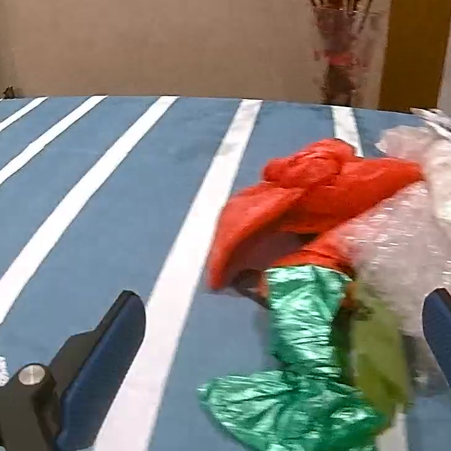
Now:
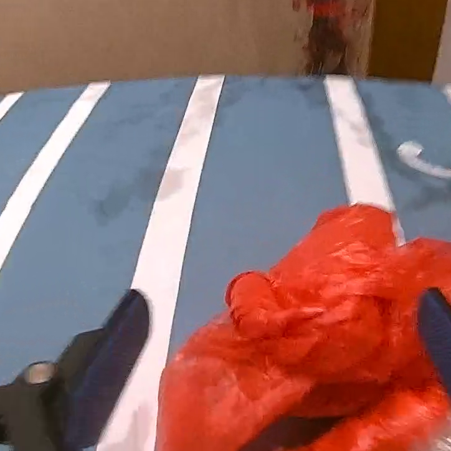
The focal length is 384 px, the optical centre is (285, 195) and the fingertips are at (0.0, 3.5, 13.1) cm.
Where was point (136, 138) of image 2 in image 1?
[198, 128]
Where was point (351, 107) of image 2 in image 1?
[347, 121]
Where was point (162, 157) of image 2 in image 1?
[218, 138]
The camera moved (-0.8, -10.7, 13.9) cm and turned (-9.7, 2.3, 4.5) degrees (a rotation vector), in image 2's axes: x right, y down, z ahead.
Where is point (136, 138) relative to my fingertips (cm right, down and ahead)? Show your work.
Same point in image 1: (198, 128)
Lens distortion: noticeable, but triangulation still works here
With the camera's turn undone = (198, 128) rotated by (9.7, -2.3, -4.5) degrees = (169, 65)
Shift in y = 65 - 138 = -73 px
Pixels from centre = 65 - 195 = -130 px
Depth = (focal length * move down - pixels from centre * move ahead) / shift = (384 * (-10.7) - (-130) * 13.9) / (-73) = (-4108.8 - (-1807)) / (-73) = -2301.8 / (-73) = 31.5 cm
Right of the camera ~ -13.0 cm
Down from the camera ~ -5.0 cm
Offset = (right, down, depth) - fingertips = (-13.0, -5.0, 31.5) - (0.0, 3.5, 13.1) = (-13.0, -8.5, 18.4) cm
Between the fingers? no
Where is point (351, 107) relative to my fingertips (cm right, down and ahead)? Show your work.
Same point in image 1: (347, 121)
Lens distortion: small
With the camera's turn undone = (347, 121) rotated by (9.7, -2.3, -4.5) degrees = (325, 47)
Shift in y = 47 - 107 = -60 px
Pixels from centre = 47 - 195 = -148 px
Depth = (focal length * move down - pixels from centre * move ahead) / shift = (384 * (-10.7) - (-148) * 13.9) / (-60) = (-4108.8 - (-2057.2)) / (-60) = -2051.6 / (-60) = 34.2 cm
Right of the camera ~ 6.1 cm
Down from the camera ~ -8.1 cm
Offset = (right, down, depth) - fingertips = (6.1, -8.1, 34.2) - (0.0, 3.5, 13.1) = (6.1, -11.6, 21.1) cm
Between the fingers? no
